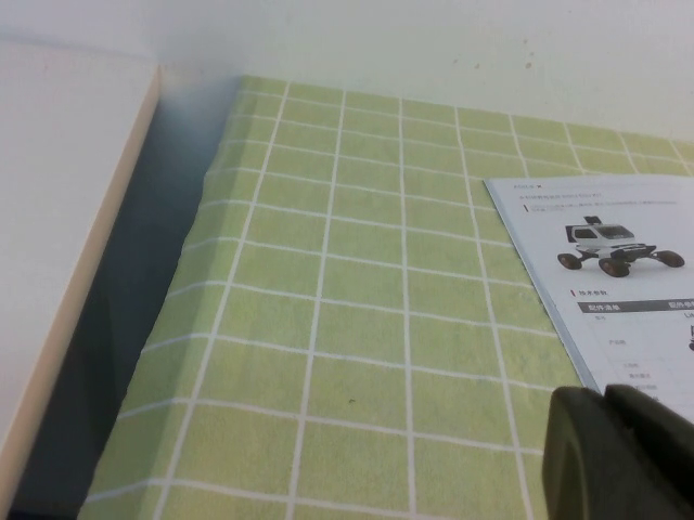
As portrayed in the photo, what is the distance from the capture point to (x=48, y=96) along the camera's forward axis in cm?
50.5

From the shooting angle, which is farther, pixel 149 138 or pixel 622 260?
pixel 149 138

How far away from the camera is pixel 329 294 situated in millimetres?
374

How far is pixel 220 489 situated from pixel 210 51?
403 mm

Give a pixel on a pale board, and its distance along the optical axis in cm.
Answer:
(54, 249), 37.5 cm

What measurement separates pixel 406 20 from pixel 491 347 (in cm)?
30.1

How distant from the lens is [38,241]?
1.240ft

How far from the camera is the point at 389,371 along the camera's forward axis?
33.6cm

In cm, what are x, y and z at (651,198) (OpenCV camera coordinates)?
(24.0, -5.5, 51.5)

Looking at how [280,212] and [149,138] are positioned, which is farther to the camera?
[149,138]

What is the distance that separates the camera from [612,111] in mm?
579

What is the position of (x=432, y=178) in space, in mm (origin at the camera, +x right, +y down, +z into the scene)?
(67, -68, 493)

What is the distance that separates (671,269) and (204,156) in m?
0.413

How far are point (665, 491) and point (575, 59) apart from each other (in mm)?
533

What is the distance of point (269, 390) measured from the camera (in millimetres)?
314

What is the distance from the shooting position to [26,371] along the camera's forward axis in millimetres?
306

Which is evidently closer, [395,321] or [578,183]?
[395,321]

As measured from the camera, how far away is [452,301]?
0.386 meters
